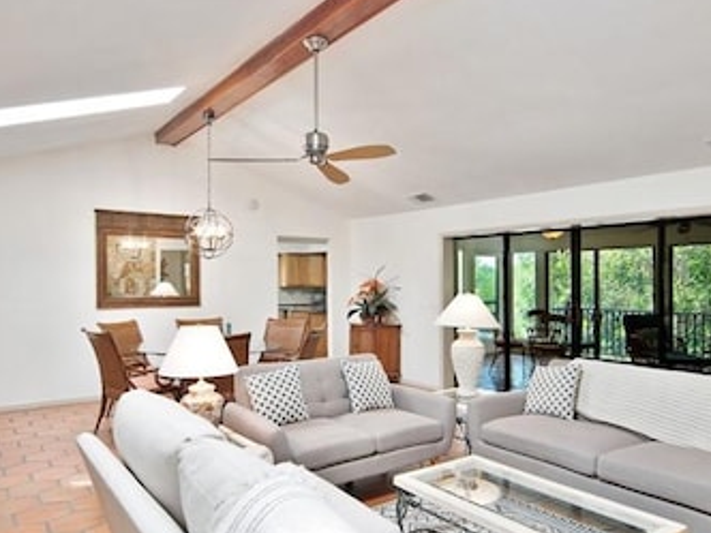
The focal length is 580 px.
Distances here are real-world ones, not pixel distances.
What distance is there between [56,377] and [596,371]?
565cm

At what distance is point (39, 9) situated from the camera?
266cm

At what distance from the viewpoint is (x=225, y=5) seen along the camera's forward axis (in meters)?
3.18

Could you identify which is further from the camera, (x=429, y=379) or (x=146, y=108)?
(x=429, y=379)

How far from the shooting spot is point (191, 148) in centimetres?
739

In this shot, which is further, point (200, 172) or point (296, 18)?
point (200, 172)

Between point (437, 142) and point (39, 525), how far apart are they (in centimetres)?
431

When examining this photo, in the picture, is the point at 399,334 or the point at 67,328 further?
the point at 399,334

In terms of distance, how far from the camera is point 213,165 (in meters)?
7.56

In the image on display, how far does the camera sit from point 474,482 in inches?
117

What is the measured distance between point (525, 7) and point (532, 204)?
3.08 meters

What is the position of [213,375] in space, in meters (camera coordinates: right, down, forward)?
(-0.76, 0.59, 3.09)

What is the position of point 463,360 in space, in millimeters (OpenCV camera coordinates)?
(874, 765, 4621)

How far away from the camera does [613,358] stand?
5629 millimetres

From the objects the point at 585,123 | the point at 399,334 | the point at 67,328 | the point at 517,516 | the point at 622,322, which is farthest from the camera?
the point at 399,334

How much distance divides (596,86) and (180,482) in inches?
145

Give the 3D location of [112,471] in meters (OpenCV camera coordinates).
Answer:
(-0.86, 0.73, 2.04)

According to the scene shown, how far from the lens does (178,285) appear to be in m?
7.37

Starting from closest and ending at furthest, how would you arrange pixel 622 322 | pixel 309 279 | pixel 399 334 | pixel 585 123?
1. pixel 585 123
2. pixel 622 322
3. pixel 399 334
4. pixel 309 279

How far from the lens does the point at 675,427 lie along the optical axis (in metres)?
3.36

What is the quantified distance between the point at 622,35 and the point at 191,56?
270cm

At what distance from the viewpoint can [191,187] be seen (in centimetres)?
744

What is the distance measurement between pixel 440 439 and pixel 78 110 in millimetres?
3852
